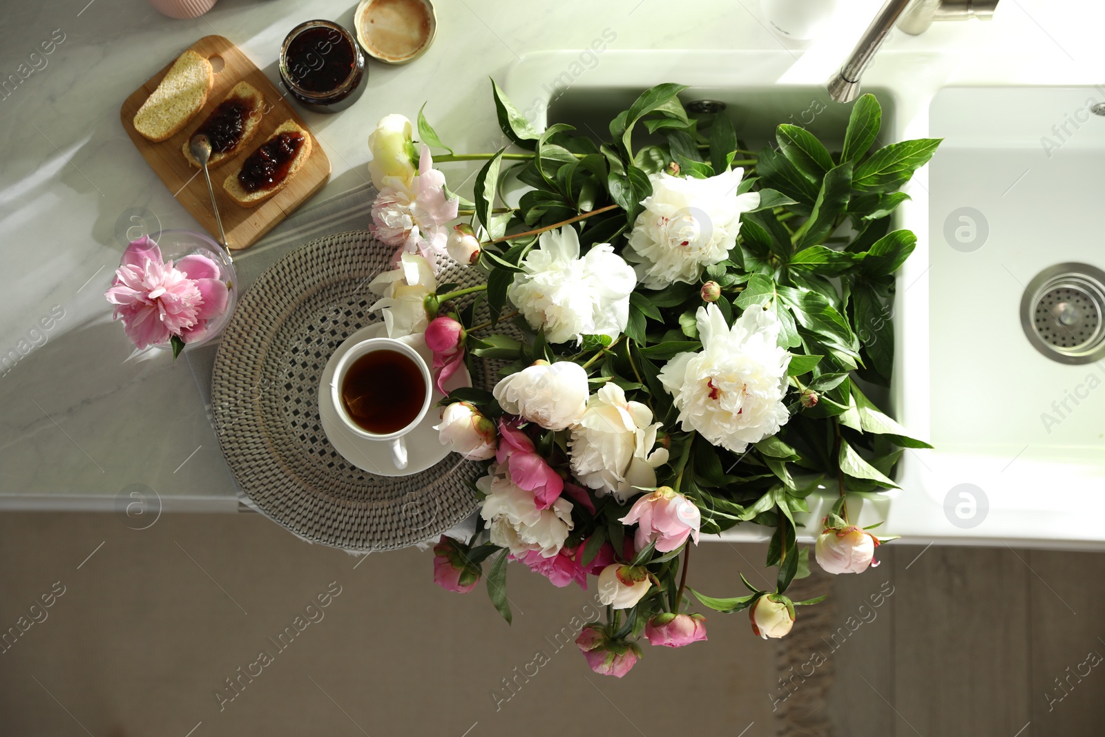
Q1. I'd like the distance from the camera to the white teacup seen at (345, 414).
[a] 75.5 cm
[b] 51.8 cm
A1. [a] 75.5 cm

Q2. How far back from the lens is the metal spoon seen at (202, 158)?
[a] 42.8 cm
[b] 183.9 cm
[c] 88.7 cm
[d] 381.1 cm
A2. [c] 88.7 cm

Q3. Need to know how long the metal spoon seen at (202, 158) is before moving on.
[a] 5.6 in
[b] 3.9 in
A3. [a] 5.6 in

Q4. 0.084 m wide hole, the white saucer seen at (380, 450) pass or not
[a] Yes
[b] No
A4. [b] No

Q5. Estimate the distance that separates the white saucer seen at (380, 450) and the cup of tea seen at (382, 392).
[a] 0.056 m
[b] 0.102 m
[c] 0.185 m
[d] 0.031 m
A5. [a] 0.056 m

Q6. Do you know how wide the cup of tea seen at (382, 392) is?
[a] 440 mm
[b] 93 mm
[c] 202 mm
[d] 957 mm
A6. [b] 93 mm

